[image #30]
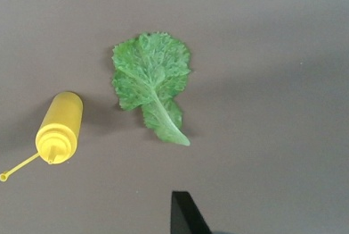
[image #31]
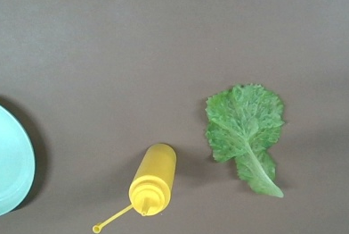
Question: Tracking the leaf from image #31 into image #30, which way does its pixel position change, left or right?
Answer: left

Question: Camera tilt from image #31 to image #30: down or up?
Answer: down

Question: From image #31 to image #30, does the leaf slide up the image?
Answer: yes

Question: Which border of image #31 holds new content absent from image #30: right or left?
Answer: left

